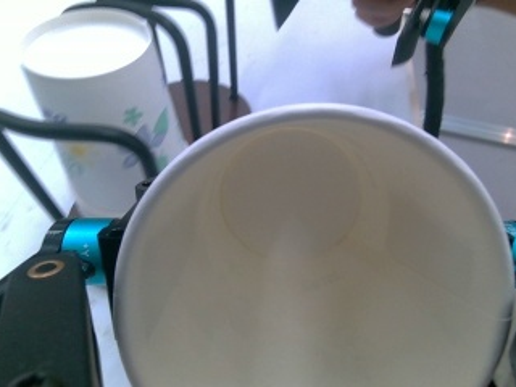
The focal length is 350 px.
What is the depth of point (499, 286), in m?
0.069
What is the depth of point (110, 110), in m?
0.145
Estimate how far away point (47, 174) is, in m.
0.271
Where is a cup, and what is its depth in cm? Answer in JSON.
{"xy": [315, 268], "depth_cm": 11.8}
